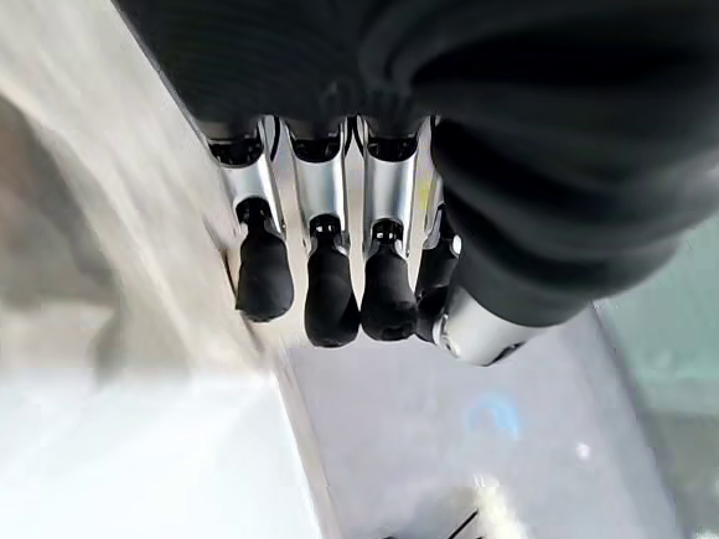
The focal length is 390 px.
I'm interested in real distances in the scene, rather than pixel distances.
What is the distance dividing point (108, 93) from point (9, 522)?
149 mm

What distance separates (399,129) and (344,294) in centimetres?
5.6

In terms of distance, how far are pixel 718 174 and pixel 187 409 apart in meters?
0.155

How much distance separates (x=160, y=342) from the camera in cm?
13.6

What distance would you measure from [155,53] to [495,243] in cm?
6.4

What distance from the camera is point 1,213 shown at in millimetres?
83

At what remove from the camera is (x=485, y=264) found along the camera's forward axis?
0.076 m

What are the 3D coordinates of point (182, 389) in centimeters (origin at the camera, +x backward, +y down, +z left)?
(-14.0, 4.4, 6.4)

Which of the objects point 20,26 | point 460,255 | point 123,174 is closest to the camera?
point 460,255

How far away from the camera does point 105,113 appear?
0.487ft

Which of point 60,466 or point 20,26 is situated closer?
point 60,466

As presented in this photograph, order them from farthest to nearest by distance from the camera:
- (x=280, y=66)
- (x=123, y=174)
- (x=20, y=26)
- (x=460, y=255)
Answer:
(x=123, y=174), (x=20, y=26), (x=460, y=255), (x=280, y=66)

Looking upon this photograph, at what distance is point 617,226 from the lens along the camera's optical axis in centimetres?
5.5

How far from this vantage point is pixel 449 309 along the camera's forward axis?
11.0 centimetres

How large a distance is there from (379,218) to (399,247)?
12mm

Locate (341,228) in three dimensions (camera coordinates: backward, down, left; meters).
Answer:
(-0.149, -0.016, 0.007)

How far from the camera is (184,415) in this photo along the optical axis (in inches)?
5.32

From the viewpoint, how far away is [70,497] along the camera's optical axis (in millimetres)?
75

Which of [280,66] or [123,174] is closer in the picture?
[280,66]

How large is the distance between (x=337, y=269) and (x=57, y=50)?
111 millimetres

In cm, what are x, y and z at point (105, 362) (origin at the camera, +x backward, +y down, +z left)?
(-10.1, 2.4, 6.6)

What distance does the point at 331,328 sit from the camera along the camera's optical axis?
12.9 centimetres

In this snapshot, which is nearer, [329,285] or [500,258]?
[500,258]
